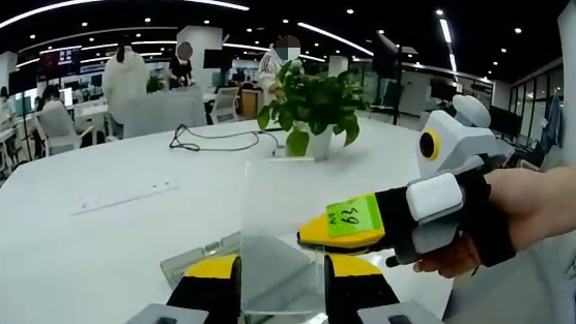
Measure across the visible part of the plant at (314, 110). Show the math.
Real span ≈ 25.9 cm
Edge pixels: (284, 95), (358, 132)
Apparent span = √((358 - 284)² + (132 - 95)²) = 83 px
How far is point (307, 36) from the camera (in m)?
4.99
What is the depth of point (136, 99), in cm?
91.5
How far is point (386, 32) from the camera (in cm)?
413.3
